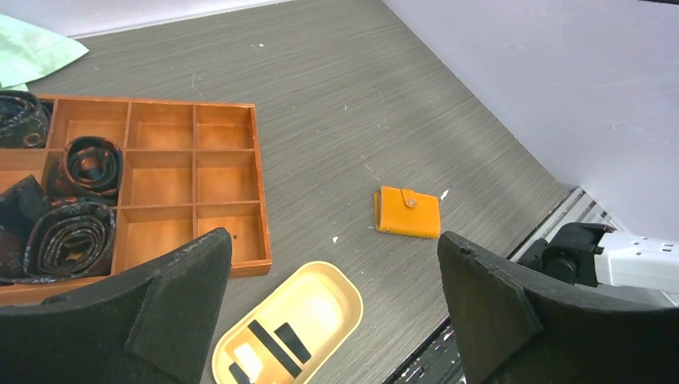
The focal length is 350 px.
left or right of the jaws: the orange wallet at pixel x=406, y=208 right
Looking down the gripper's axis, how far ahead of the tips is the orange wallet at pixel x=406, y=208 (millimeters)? 264
